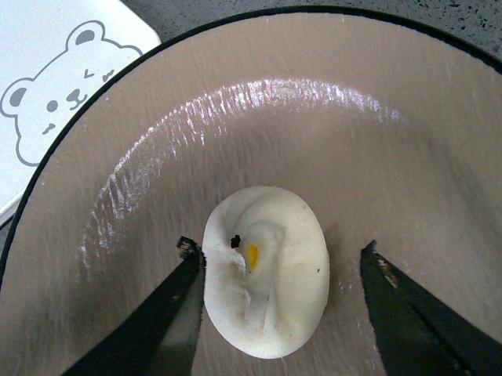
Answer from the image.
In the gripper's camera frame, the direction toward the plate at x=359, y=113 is up.
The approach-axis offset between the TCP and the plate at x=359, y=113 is 5.4 cm.
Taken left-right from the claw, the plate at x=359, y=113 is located 3.7 cm right.
